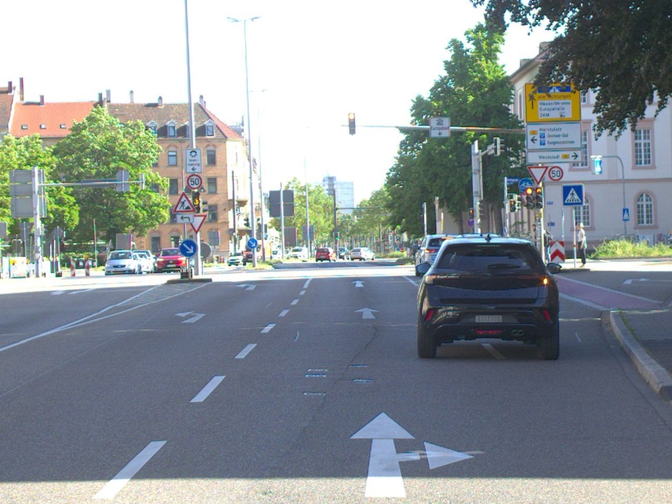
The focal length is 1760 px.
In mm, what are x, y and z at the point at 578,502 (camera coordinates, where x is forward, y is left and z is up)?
(10450, -1442, -1478)

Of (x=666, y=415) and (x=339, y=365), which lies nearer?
(x=666, y=415)

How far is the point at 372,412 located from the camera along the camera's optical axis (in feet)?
50.6

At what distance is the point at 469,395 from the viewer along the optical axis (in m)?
17.1

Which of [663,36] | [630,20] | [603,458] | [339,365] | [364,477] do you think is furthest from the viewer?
[630,20]

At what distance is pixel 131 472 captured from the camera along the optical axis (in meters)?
11.8

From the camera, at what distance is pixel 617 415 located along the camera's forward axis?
1518cm

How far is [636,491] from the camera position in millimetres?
10937

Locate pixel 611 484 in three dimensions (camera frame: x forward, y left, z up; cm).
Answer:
(1119, -175, -147)

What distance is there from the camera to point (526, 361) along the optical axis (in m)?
21.4

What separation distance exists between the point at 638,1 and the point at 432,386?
43.9ft

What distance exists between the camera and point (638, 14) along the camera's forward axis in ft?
98.0

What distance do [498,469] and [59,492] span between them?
9.47 feet

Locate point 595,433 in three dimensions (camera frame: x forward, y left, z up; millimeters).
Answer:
(13878, -2048, -1428)

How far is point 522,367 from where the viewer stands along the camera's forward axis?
20.3 meters

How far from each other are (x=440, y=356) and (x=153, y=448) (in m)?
8.70

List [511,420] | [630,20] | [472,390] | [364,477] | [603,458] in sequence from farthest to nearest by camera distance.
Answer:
[630,20] > [472,390] > [511,420] > [603,458] > [364,477]

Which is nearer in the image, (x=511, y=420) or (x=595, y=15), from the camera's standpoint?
(x=511, y=420)

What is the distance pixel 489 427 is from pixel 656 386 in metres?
4.38

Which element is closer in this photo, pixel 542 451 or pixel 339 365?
pixel 542 451

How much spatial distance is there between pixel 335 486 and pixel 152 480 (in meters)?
1.25

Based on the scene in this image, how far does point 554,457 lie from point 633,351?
11.2 meters

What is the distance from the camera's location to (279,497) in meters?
10.5
